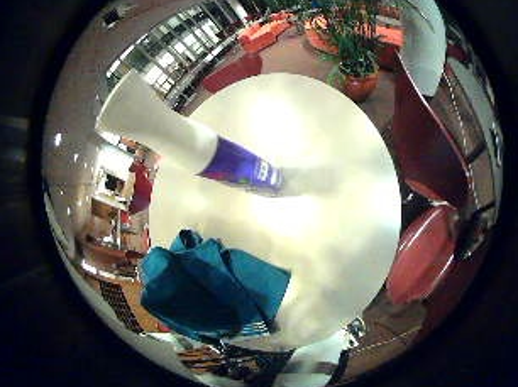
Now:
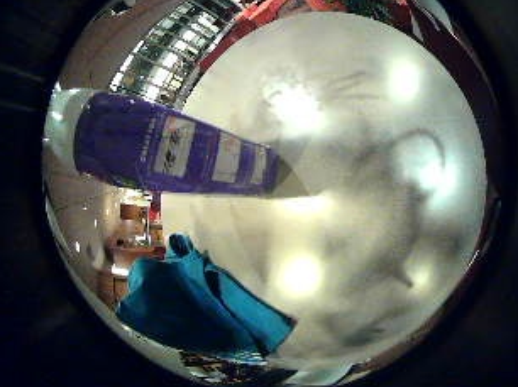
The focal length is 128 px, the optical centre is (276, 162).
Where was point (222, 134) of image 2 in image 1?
[271, 165]
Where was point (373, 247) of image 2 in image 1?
[325, 216]
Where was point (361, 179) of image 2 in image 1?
[319, 187]
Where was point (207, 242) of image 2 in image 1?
[221, 231]
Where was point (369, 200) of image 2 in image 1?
[322, 195]
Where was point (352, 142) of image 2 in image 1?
[316, 171]
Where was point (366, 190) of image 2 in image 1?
[321, 191]
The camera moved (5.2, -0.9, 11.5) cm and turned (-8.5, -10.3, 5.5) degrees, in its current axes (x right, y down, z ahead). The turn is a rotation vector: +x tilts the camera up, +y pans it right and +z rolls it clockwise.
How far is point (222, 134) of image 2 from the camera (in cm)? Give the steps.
Same point in image 1: (271, 165)
Lens distortion: small
Corrected for the turn = (271, 165) rotated by (8.5, 10.3, -5.5) degrees = (294, 145)
Shift in x = 294 − 222 = 72 px
Pixels from centre = 294 − 276 = 18 px
Depth = (focal length × move right − pixels from centre × move ahead) / shift = (128 × 5.2 − 18 × 11.5) / 72 = (665.6 − 207) / 72 = 458.6 / 72 = 6.4 cm
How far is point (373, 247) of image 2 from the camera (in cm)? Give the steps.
Same point in image 1: (325, 216)
Lens distortion: too large to triangulate
Depth ≈ 6.2 cm
